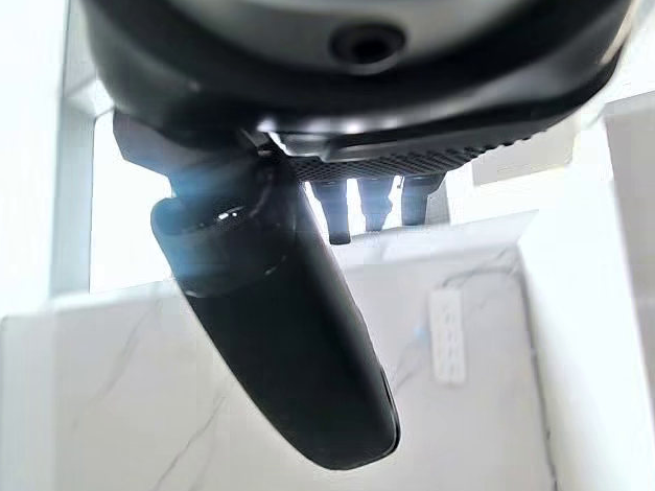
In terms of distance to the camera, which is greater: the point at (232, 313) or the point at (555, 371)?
point at (555, 371)
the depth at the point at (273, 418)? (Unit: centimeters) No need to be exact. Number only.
8
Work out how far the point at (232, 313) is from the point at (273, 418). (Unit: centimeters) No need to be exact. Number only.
3
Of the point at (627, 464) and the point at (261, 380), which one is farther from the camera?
point at (627, 464)
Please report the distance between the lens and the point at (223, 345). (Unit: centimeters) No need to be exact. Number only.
7
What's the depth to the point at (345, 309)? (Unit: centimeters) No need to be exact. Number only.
7
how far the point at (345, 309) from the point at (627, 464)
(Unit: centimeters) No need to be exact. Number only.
38
